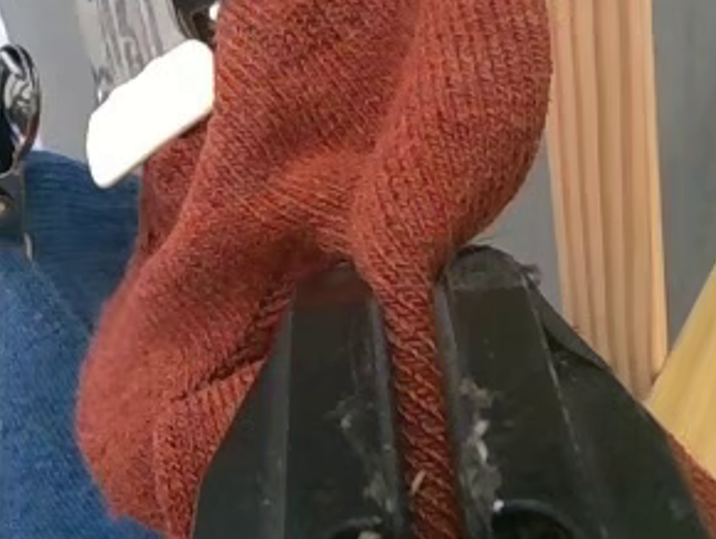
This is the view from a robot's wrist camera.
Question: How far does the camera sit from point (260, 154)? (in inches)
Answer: Depth: 3.9 in.

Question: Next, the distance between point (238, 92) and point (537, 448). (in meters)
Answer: They're about 0.048 m apart.

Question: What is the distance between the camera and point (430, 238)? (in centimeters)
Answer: 9.3 cm or so.

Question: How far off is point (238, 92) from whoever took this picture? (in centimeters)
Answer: Around 9.6 cm.

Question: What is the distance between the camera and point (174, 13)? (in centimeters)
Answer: The camera is 12.0 cm from point (174, 13).

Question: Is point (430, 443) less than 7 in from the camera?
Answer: Yes.

